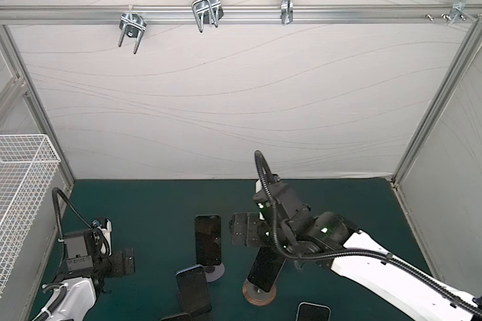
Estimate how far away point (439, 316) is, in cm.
44.5
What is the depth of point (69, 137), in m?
1.124
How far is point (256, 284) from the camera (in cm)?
91.0
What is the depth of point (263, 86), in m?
1.005
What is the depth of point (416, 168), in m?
1.204
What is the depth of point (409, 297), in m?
0.465
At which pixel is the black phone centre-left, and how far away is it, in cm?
(192, 286), 82.2 cm
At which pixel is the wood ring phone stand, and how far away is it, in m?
(255, 296), 0.950 m
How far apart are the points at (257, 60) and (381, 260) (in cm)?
66.2
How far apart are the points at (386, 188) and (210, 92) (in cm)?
72.9
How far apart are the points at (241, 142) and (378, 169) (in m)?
0.517
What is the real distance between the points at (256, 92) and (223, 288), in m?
0.583
